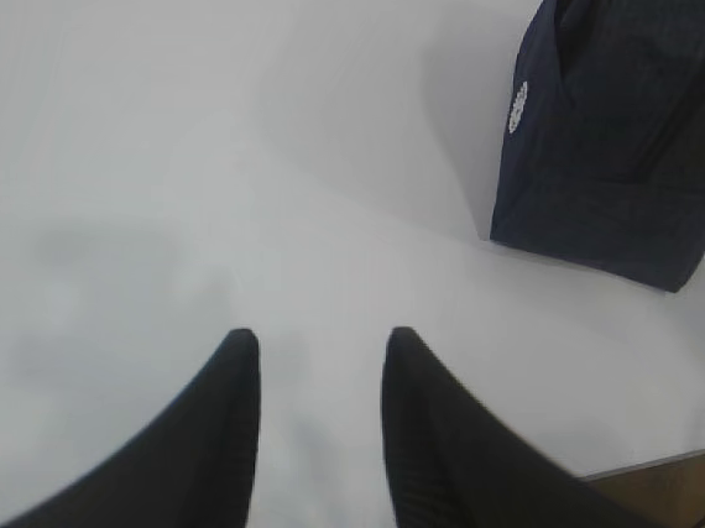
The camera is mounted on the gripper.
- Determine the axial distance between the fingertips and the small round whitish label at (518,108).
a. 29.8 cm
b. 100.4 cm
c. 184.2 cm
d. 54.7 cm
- a
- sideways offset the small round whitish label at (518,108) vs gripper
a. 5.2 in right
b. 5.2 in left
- a
